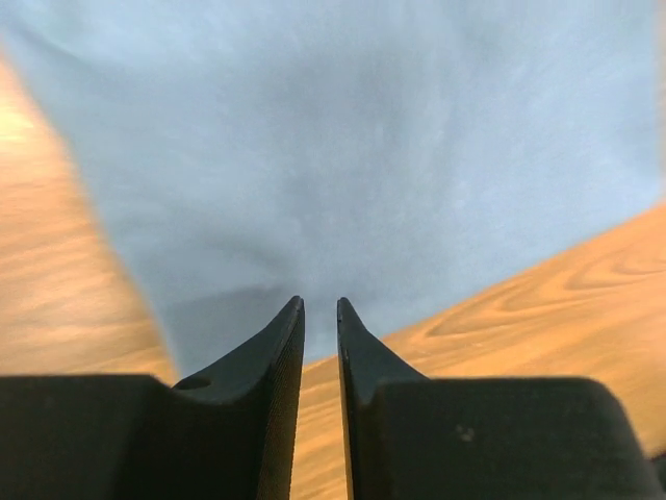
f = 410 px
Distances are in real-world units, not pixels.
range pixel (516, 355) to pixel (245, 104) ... 211 mm
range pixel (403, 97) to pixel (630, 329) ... 240 mm
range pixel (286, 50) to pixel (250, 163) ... 44 mm
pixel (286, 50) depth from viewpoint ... 152 mm
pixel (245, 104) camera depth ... 153 mm
